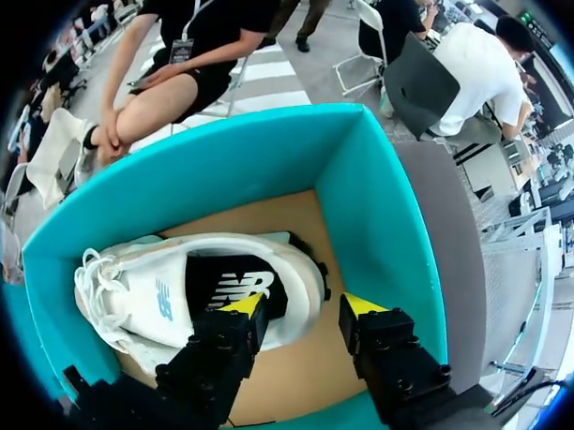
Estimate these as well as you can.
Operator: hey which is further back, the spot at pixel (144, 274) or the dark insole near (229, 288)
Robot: dark insole near (229, 288)
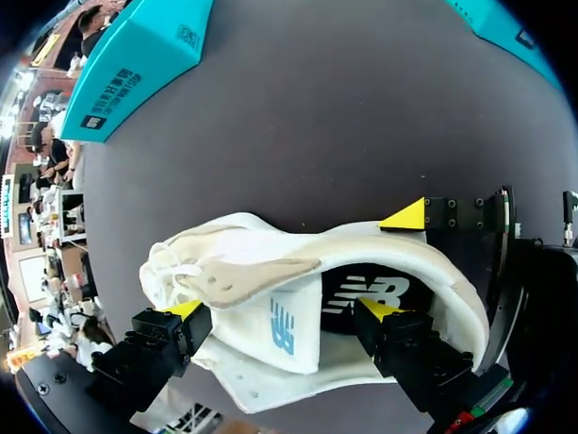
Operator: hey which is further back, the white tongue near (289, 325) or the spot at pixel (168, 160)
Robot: spot at pixel (168, 160)
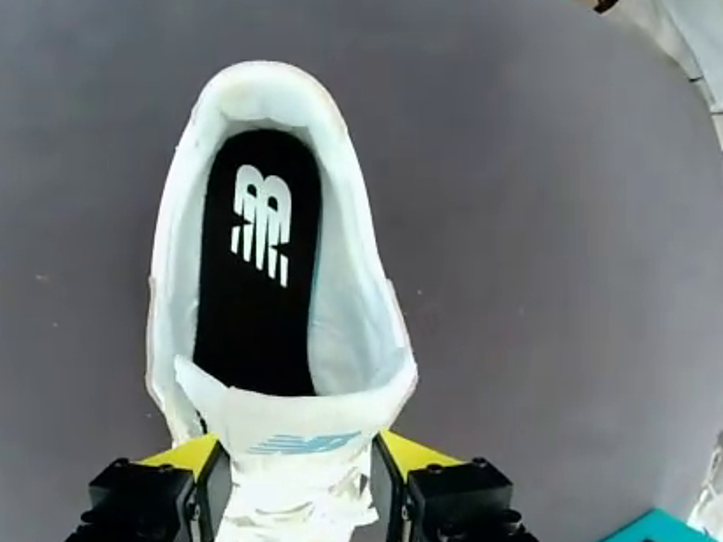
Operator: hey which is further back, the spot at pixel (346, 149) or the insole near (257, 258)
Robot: insole near (257, 258)
